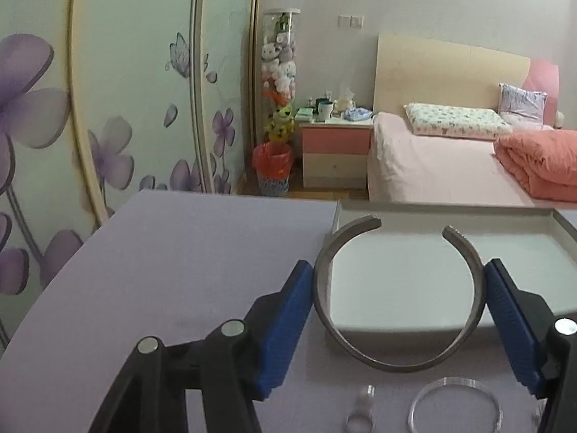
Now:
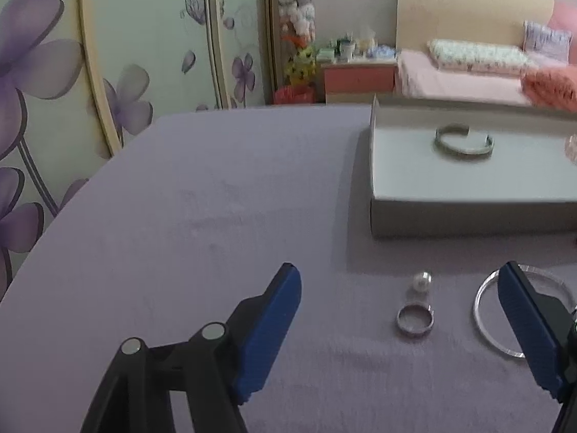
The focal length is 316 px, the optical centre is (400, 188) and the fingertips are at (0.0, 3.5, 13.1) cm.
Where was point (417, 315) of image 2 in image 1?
[361, 422]
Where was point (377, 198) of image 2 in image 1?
[331, 322]
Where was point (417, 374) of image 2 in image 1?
out of view
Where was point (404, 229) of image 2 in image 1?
[355, 346]
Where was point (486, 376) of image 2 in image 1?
out of view
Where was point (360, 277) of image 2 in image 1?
[317, 385]
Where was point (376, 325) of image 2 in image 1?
[329, 425]
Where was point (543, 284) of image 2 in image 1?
[474, 393]
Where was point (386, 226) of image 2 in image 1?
[340, 343]
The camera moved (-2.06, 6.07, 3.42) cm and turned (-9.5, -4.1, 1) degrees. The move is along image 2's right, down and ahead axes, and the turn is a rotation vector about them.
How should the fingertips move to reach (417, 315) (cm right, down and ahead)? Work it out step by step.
Same point in image 1: (361, 422)
Lens distortion: too large to triangulate
Depth by eye ≈ 17.3 cm
Right of the camera ≈ 1.0 cm
Down from the camera ≈ 7.4 cm
From the fingertips = (right, down, depth) - fingertips = (1.0, 7.4, 17.3) - (0.0, 3.5, 13.1) = (1.0, 3.9, 4.2) cm
Between the fingers? no
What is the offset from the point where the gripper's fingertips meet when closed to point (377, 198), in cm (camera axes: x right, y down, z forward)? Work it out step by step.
Same point in image 1: (331, 322)
Lens distortion: too large to triangulate
Depth by eye ≈ 20.3 cm
Right of the camera = (x - centre x) × depth / focal length = (377 - 400) × 20.3 / 316 = -1.5 cm
Down from the camera = (y - centre y) × depth / focal length = (198 - 188) × 20.3 / 316 = 0.6 cm
From the fingertips = (right, down, depth) - fingertips = (-1.5, 0.6, 20.3) - (0.0, 3.5, 13.1) = (-1.5, -2.9, 7.2) cm
Between the fingers? no
